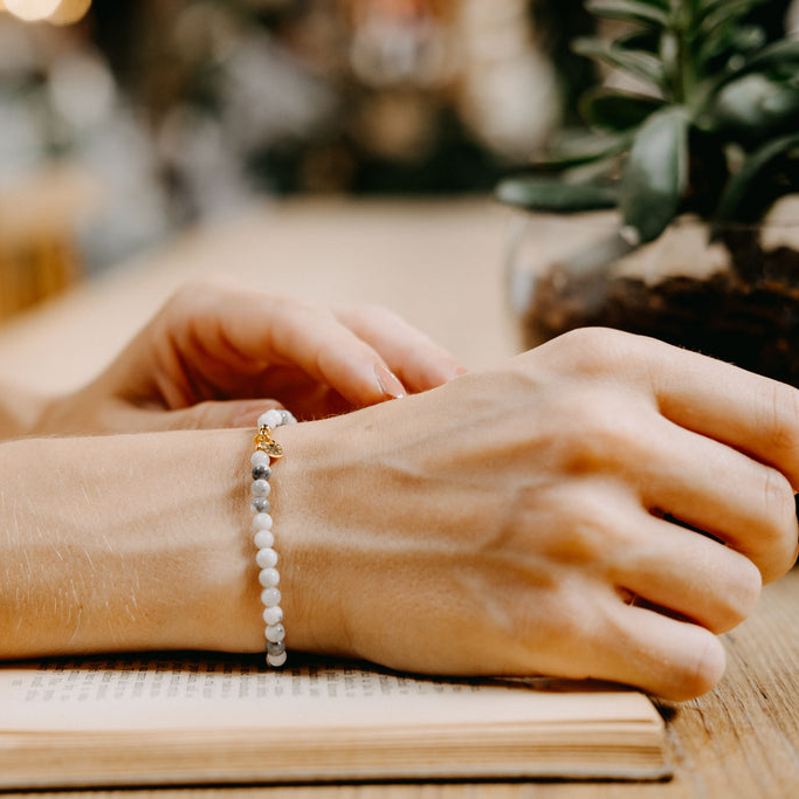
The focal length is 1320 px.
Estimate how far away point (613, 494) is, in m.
0.305
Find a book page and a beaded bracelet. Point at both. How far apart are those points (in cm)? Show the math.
Book page: at (259, 698), depth ≈ 30.7 cm
Beaded bracelet: at (266, 532), depth ≈ 32.6 cm
Difference across the image ≈ 3.7 cm
Depth difference = 32.6 - 30.7 = 1.9 cm
Distance = √(difference across the image² + depth difference²) = √(3.7² + 1.9²) = 4.2 cm
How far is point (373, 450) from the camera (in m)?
0.330
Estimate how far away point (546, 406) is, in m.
0.313
